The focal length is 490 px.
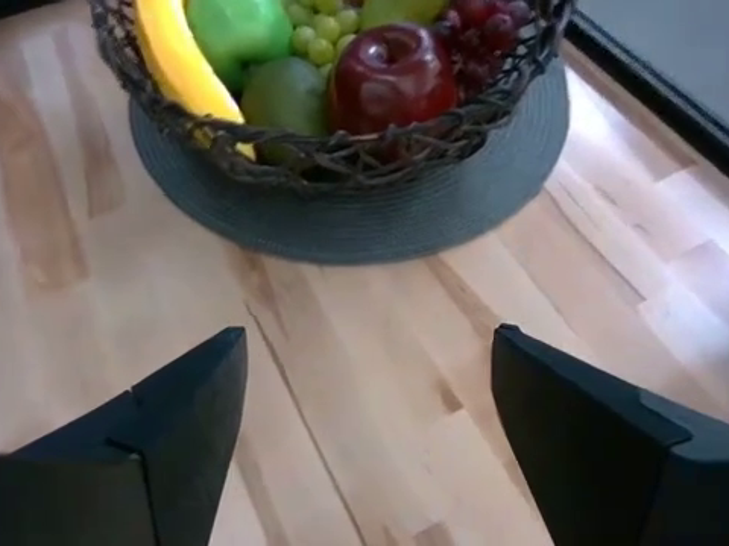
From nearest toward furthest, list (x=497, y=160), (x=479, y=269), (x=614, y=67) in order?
(x=479, y=269)
(x=497, y=160)
(x=614, y=67)

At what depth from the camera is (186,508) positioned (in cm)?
7.1

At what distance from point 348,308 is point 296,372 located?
54 mm

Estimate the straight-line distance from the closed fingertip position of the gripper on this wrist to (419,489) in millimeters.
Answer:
193

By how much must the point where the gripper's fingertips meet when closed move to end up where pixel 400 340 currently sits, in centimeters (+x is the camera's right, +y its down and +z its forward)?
(1.8, 2.4, 20.6)

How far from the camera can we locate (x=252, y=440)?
0.926ft

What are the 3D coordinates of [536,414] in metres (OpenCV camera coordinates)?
(0.030, 0.025, 0.088)

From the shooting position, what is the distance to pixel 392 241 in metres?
0.352

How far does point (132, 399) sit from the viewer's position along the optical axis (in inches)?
2.74

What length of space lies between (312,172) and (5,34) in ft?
1.339

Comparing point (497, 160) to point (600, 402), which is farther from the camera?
point (497, 160)

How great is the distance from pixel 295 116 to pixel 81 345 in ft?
0.665

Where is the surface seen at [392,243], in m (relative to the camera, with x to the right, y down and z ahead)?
(0.019, -0.021, 0.351)

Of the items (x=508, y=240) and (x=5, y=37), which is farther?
(x=5, y=37)

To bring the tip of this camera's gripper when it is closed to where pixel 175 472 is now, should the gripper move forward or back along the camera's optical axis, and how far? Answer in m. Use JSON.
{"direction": "back", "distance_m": 0.043}

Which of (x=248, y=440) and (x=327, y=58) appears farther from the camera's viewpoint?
(x=327, y=58)

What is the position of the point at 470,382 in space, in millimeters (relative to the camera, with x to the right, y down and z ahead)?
(63, 67, 303)

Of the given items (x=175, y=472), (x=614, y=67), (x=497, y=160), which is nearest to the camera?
(x=175, y=472)

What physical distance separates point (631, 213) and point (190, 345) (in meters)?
0.324

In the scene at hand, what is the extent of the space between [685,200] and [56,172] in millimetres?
487

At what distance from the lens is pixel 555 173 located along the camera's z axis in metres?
0.388

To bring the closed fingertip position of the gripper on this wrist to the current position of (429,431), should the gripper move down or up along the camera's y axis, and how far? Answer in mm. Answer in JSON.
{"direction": "down", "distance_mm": 73}

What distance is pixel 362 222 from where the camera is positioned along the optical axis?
36.0 centimetres

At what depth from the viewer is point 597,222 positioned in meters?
0.366

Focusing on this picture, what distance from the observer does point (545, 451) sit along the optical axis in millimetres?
86

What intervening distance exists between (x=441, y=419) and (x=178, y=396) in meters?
0.242

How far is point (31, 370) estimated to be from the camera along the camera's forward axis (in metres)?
0.300
